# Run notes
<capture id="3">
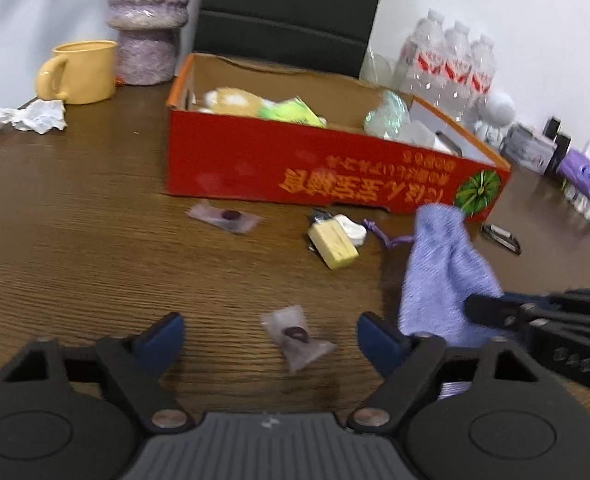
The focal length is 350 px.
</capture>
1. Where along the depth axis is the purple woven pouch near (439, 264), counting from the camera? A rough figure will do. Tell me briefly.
It's about 21 centimeters away.
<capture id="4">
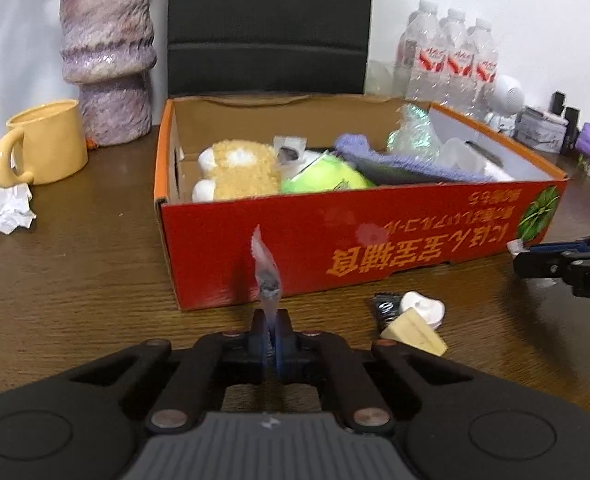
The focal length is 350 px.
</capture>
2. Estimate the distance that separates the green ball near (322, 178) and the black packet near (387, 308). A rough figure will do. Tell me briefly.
~9 centimeters
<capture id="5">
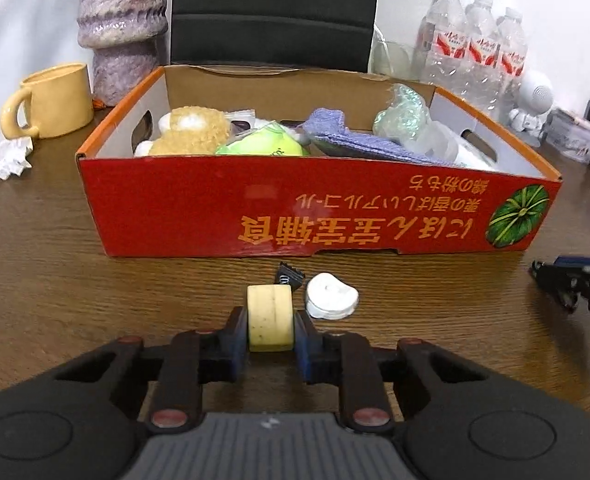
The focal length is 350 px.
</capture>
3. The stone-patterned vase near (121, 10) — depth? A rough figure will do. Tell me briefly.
Approximately 33 centimeters.
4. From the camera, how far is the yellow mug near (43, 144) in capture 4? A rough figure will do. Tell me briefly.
Its depth is about 29 centimeters.
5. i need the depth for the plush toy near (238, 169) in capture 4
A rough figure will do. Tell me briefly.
It's 22 centimeters away.
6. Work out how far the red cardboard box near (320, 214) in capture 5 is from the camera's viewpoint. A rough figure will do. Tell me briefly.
Somewhere near 19 centimeters.
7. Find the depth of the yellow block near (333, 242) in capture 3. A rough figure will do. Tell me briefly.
23 centimeters or so.
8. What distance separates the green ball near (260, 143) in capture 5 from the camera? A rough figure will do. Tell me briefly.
Around 22 centimeters.
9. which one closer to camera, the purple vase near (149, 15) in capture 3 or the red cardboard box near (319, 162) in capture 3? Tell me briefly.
The red cardboard box is closer to the camera.
